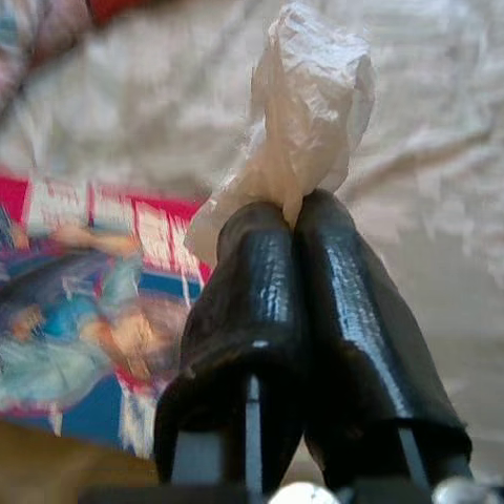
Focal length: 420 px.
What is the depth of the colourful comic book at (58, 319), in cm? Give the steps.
Physical span ≈ 15.2 cm
Opposite edges: (36, 425), (88, 182)
Span in pixels = √((88 − 36)² + (425 − 182)²) = 249 px
Distance from the camera = focal length × physical span ÷ span in pixels = 420 × 15.2 ÷ 249 = 25.6 cm
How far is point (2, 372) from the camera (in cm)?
21.9
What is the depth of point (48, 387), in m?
0.215
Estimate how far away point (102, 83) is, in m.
0.348
